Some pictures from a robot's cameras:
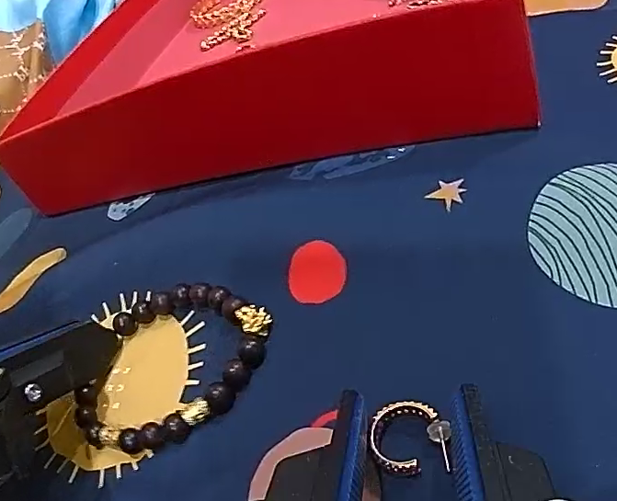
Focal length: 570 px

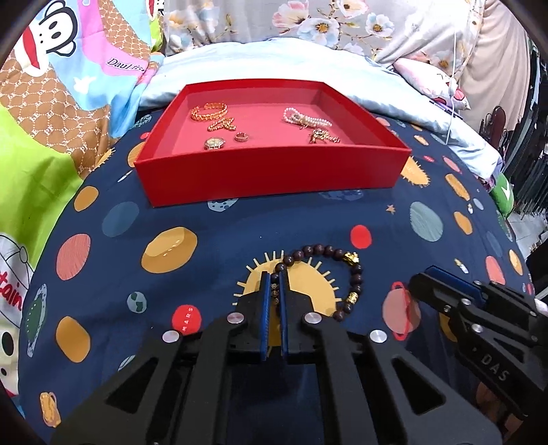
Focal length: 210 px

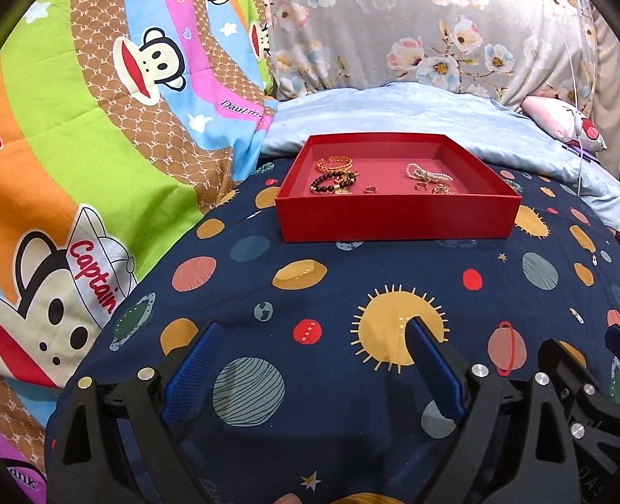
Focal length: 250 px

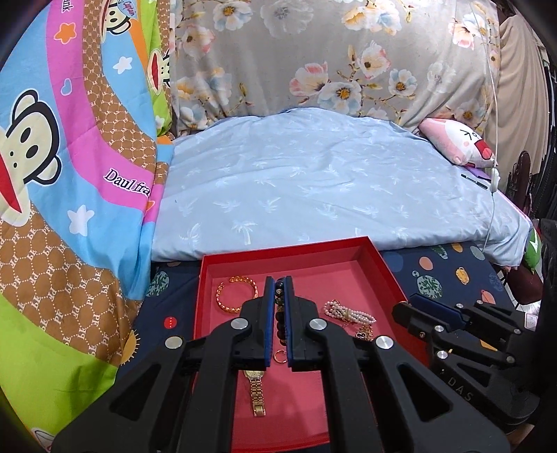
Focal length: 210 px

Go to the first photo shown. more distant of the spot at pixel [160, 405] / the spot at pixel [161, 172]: The spot at pixel [161, 172].
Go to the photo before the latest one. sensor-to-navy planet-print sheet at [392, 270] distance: 0.196 m.
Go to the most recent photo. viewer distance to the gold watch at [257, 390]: 0.173 m.
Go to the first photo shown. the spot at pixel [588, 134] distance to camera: 0.163 m.
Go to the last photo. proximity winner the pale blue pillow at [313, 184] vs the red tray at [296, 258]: The red tray.
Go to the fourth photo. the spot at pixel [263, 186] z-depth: 0.437 m.
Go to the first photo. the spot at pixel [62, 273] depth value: 0.226 m.
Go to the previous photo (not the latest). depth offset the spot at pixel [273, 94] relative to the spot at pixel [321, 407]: 0.813 m.
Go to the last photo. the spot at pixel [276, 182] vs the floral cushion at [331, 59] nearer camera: The spot at pixel [276, 182].
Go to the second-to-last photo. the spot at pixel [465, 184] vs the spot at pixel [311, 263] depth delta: 0.076 m.
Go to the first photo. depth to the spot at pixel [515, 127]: 0.176 m.
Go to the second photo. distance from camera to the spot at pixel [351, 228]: 0.163 m.
